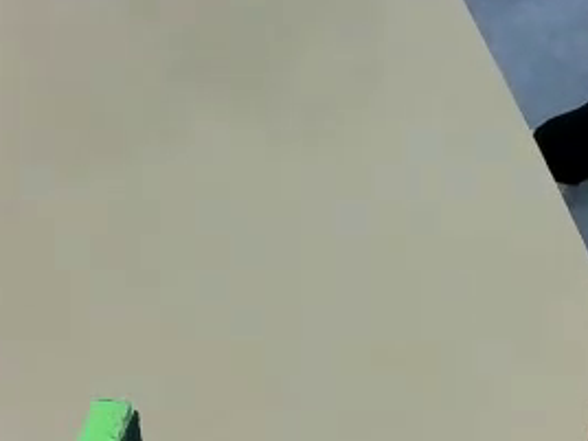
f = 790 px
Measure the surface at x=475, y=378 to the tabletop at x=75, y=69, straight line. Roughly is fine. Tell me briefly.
roughly 37 cm
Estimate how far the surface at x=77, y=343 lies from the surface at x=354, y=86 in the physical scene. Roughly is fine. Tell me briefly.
Best guess: 28 cm.
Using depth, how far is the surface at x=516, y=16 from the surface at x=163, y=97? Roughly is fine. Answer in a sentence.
The distance is about 140 cm.
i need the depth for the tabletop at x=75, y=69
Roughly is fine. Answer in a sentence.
Its depth is about 57 cm.
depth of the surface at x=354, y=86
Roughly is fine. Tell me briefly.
About 61 cm.
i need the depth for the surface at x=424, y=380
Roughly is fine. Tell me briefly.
Around 56 cm.
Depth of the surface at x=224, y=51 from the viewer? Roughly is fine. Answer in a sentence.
I'd estimate 60 cm.
